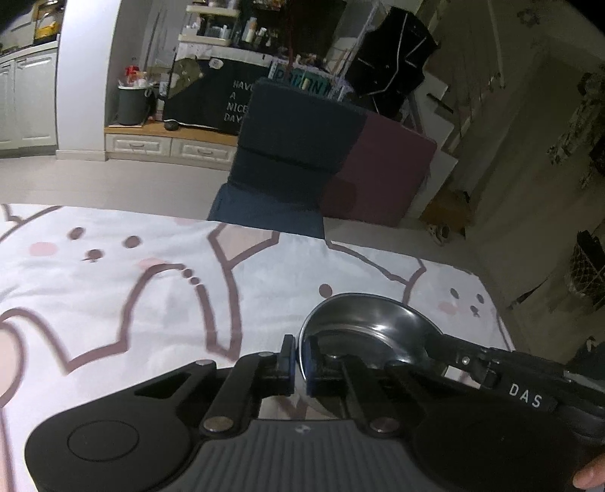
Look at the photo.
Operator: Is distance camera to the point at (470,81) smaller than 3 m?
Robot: yes
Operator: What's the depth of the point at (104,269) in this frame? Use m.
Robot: 0.27
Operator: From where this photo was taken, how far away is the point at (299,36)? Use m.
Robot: 1.37
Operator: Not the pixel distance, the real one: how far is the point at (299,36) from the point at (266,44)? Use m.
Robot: 0.31
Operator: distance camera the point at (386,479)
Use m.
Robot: 0.04
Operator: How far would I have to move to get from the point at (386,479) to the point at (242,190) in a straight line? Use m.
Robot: 1.07
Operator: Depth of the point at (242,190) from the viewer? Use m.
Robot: 1.02
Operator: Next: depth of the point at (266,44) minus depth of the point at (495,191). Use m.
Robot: -0.97
